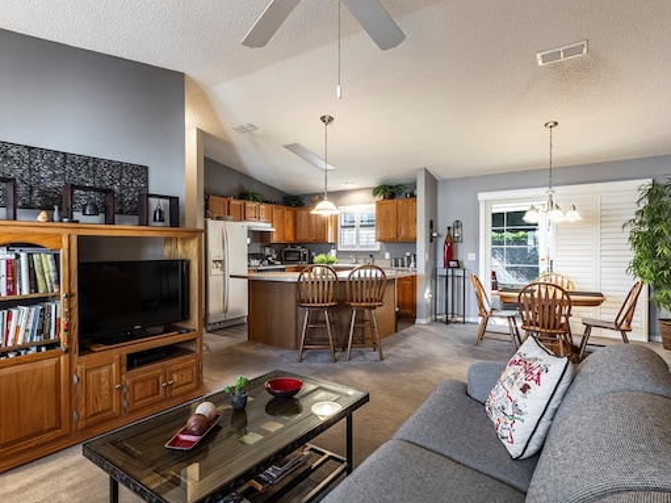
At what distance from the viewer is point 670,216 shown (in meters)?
4.91

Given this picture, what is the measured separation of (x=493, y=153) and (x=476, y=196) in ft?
3.41

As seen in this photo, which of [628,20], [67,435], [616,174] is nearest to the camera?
[67,435]

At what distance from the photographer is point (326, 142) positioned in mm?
5315

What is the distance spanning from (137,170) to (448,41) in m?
2.87

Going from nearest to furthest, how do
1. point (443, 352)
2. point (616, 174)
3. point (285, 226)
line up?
point (443, 352) → point (616, 174) → point (285, 226)

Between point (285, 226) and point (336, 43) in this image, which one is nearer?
point (336, 43)

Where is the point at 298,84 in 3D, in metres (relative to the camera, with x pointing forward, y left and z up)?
(3.88, 0.39, 1.72)

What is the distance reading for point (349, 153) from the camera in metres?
5.68

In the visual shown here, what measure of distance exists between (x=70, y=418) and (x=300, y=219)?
588 cm

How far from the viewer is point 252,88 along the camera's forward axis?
3985 mm

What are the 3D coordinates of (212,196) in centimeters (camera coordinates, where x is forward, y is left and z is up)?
(597, 202, 89)

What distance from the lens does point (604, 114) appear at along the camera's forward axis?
4315 millimetres

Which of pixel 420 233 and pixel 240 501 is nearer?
pixel 240 501

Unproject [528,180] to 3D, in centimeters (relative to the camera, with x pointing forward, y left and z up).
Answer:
(595, -289, 107)

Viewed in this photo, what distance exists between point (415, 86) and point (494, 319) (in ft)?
13.7

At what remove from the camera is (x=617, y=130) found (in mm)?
4640

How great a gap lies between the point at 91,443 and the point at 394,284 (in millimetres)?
4383

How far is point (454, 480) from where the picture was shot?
1.33 meters

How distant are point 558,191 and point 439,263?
202cm

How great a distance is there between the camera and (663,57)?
3.40m

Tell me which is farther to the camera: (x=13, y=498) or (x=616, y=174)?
(x=616, y=174)

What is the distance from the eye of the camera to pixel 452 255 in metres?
6.44
